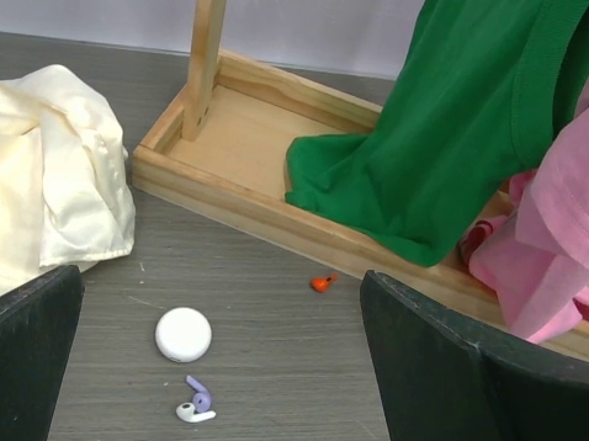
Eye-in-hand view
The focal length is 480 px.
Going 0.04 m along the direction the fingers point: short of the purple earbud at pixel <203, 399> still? Yes
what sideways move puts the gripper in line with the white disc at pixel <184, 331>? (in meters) Left by 0.036 m
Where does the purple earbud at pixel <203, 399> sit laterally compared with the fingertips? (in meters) Left by 0.017 m
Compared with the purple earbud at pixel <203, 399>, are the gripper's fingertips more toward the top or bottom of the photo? Top
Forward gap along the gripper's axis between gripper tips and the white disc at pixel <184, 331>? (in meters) 0.112 m
